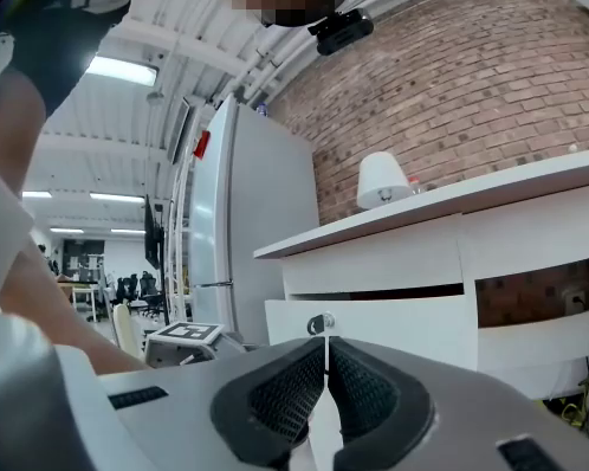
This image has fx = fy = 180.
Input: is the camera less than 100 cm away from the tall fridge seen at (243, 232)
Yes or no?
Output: Yes.
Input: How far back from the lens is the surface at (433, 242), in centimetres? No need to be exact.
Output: Looks like 16 cm.
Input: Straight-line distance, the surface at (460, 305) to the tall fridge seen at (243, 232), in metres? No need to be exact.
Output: Somewhere around 0.62 m.
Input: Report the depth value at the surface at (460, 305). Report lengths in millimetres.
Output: I'd estimate 128 mm.
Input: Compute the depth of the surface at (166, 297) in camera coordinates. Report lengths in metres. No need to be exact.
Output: I'd estimate 2.02 m.
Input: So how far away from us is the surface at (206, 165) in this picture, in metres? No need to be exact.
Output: Depth: 0.76 m.
